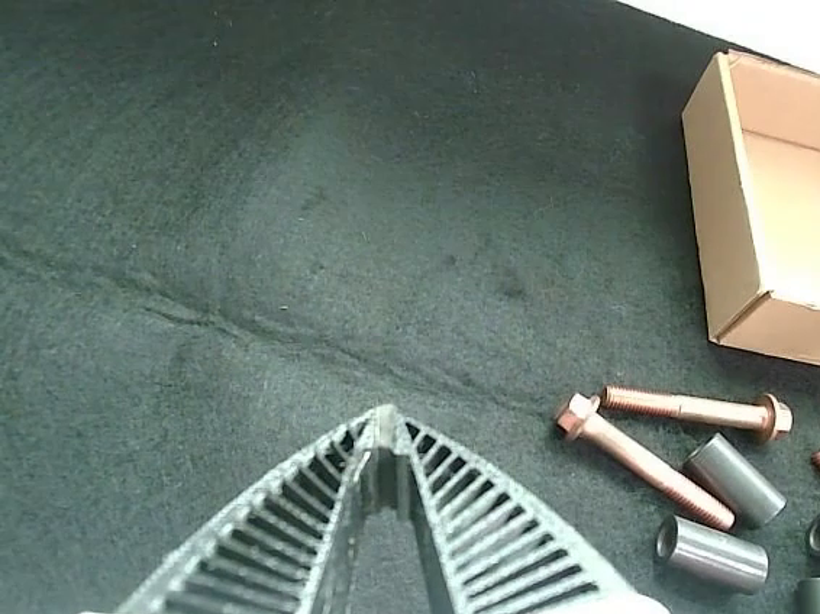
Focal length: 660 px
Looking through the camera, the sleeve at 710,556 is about 0.218 m away.
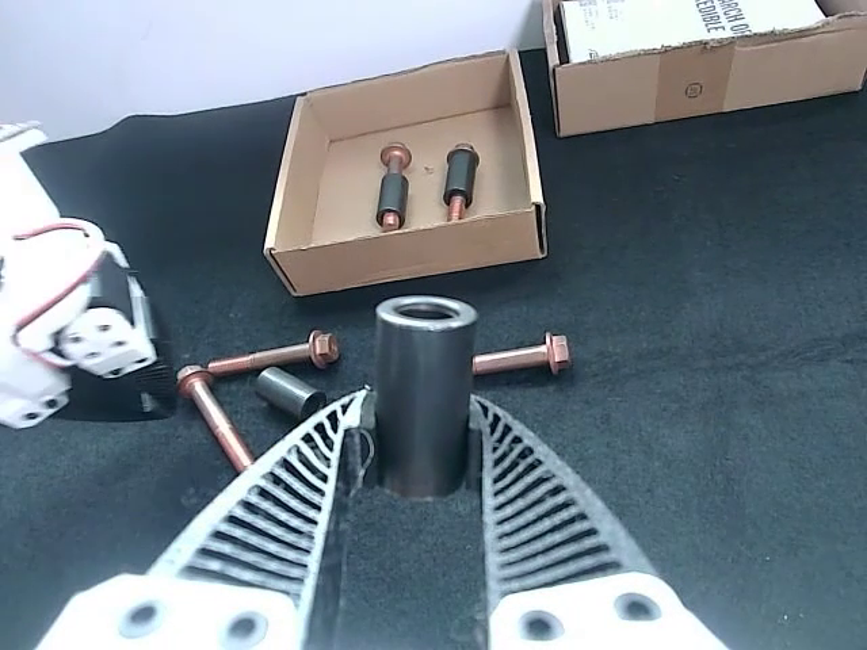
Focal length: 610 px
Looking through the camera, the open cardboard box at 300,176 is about 0.395 m away.
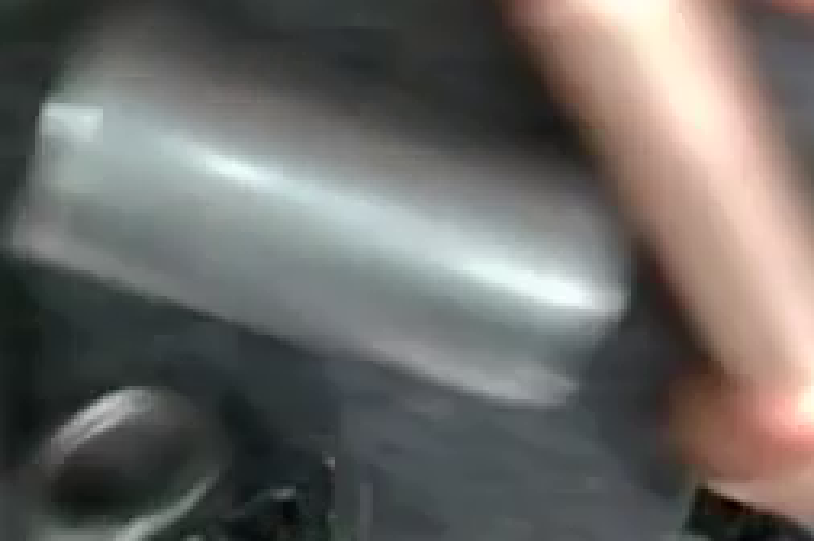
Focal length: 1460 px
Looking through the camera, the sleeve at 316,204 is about 0.088 m away.
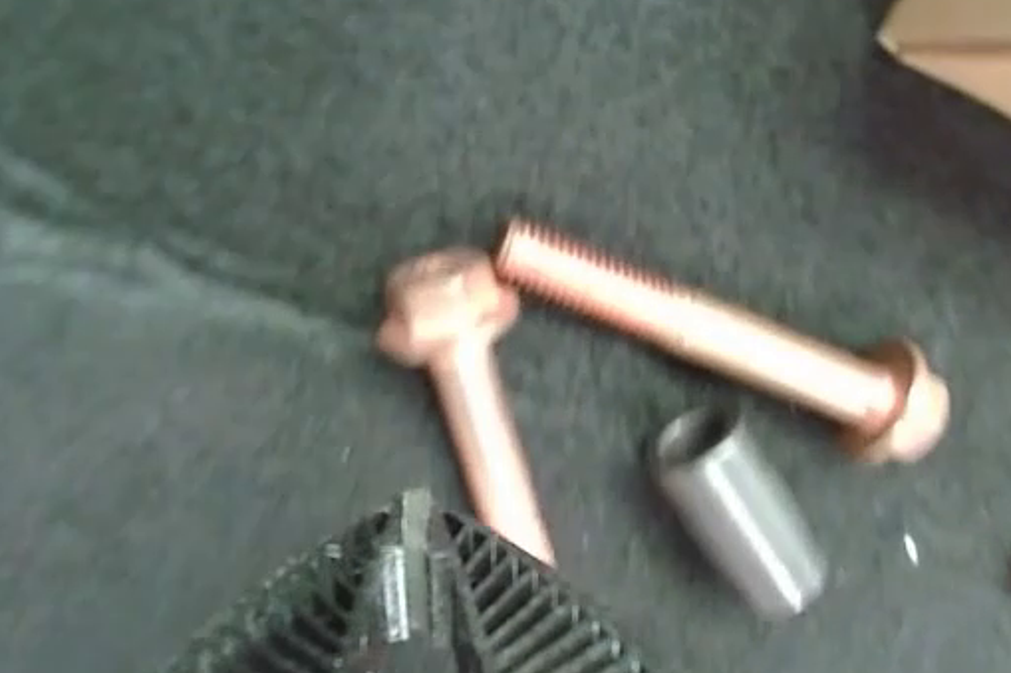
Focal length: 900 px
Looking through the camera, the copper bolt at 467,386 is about 0.123 m away.
